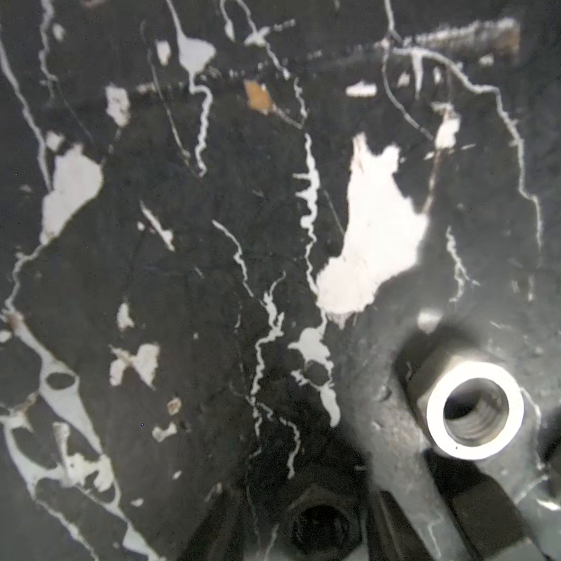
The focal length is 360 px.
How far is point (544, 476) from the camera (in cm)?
10.1
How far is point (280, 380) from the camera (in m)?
0.094
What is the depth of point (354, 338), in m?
0.093
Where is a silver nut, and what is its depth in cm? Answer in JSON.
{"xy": [466, 397], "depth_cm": 9.5}
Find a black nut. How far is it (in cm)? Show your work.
Position in the image: (321, 524)
Endpoints: (281, 516), (359, 516)
Size in the image = 359 - 281 = 78 px
Physical size: about 1.9 cm
Distance from the camera = focal length * physical size / size in the image = 360 * 1.9 / 78 = 8.8 cm
